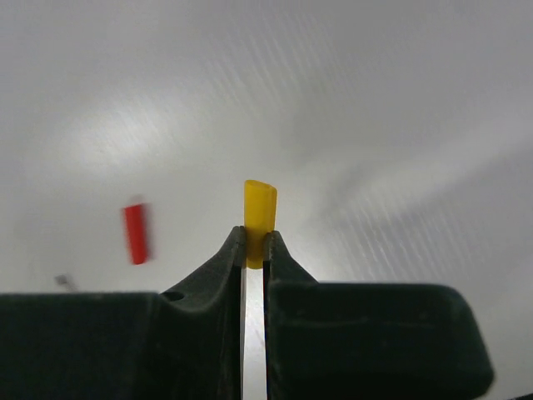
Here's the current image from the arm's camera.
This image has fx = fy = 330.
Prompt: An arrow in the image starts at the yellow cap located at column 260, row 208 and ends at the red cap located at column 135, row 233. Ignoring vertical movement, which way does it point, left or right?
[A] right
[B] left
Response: B

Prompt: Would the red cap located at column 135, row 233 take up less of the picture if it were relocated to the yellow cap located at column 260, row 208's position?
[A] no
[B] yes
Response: A

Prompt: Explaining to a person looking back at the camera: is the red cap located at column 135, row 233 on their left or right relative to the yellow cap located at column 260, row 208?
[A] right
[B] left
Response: A

